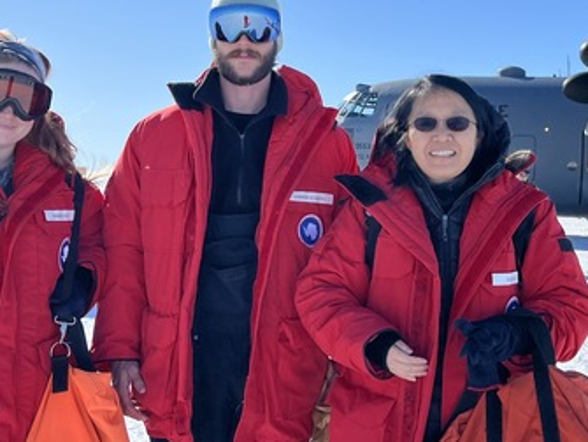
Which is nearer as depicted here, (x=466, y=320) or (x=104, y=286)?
(x=466, y=320)

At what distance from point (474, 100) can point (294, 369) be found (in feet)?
3.21

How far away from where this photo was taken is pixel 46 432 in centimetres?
194

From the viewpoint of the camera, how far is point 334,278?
2060mm

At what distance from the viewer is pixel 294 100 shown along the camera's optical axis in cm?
235

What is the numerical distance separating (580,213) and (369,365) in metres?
13.3

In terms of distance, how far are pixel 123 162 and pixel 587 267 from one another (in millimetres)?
9473

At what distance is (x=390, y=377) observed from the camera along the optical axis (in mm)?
1953

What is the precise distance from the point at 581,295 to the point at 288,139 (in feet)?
3.19

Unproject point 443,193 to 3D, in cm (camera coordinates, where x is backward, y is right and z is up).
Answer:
(-213, 45, 8)

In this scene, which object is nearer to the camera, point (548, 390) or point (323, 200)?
point (548, 390)

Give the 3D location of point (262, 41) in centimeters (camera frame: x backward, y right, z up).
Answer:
(-233, -10, 60)

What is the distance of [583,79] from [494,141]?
1167 centimetres

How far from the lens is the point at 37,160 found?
7.22 ft

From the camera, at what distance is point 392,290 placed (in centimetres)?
204

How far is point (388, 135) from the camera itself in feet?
7.26

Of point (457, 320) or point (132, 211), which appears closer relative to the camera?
point (457, 320)

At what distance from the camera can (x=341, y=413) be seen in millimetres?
2084

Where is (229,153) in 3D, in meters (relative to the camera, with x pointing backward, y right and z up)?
(-2.35, -0.21, 0.22)

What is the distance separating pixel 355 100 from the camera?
1456cm

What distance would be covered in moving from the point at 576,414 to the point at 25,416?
147 cm
